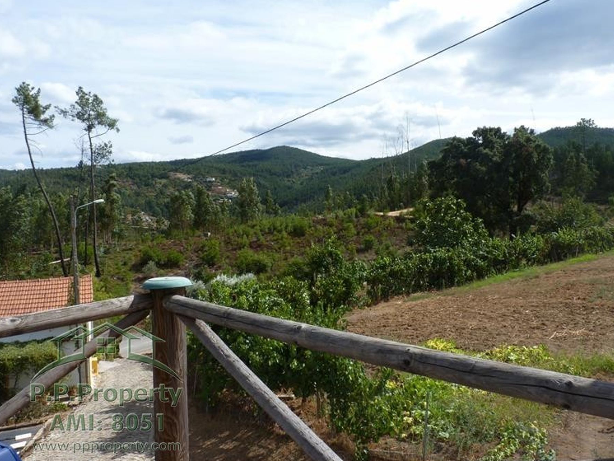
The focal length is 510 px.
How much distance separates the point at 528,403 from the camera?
14.3ft

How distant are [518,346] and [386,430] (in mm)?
3542

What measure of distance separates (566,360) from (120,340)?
4787 millimetres

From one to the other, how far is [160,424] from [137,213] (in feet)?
200

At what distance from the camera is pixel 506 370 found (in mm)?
1235

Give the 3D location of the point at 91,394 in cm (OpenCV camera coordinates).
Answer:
(-458, 347, 1090)

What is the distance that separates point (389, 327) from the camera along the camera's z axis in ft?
29.7

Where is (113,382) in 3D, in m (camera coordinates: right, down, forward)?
(-4.70, 3.69, 12.49)

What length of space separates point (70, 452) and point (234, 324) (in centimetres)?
608

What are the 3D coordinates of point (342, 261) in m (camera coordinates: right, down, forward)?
(1.14, 0.99, 16.23)

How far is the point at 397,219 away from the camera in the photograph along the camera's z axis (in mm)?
30106

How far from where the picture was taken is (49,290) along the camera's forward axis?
1374 centimetres

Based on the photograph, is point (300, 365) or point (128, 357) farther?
point (300, 365)

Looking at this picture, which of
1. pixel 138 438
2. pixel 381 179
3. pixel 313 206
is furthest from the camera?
pixel 313 206

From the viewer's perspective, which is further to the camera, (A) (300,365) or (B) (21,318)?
(A) (300,365)

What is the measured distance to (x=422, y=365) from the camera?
1.39 metres

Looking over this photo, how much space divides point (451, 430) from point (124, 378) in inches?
425

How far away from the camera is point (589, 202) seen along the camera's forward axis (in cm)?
3702

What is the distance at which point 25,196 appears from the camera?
40272 mm

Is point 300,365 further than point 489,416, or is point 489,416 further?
point 300,365

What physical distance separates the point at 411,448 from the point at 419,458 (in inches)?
9.6

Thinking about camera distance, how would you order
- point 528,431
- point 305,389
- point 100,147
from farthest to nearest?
point 100,147, point 305,389, point 528,431

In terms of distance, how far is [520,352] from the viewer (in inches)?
234
